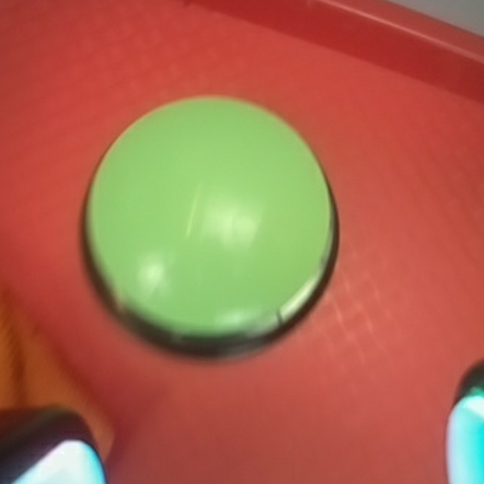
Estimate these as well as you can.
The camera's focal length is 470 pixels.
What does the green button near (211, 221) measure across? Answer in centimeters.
7.4
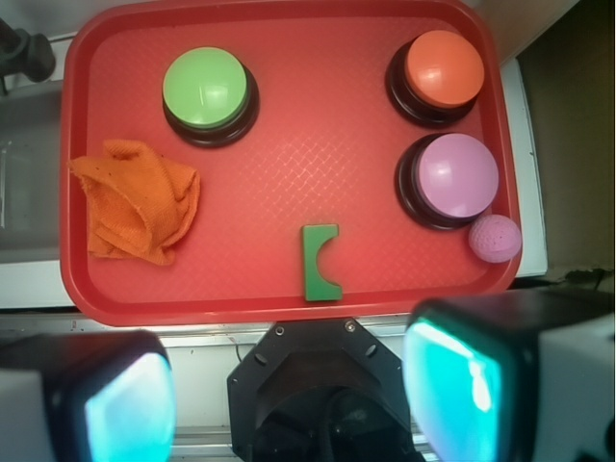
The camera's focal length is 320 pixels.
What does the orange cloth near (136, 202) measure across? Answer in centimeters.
8.6
